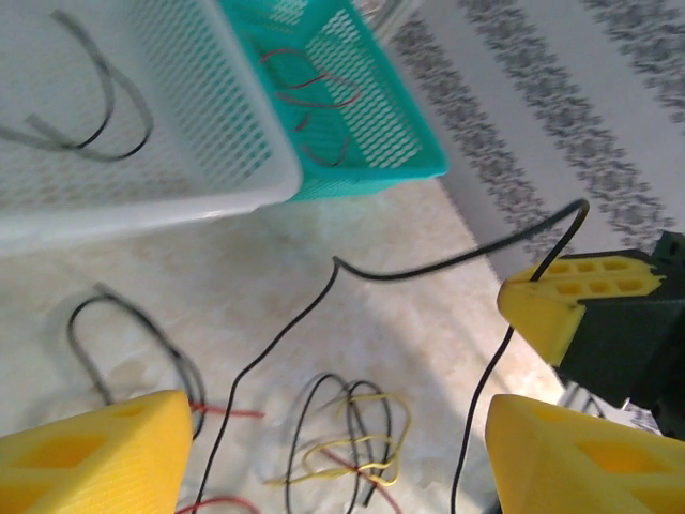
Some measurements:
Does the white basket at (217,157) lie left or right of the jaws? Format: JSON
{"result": "left"}

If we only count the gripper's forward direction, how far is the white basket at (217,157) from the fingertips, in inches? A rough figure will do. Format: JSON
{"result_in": 13}

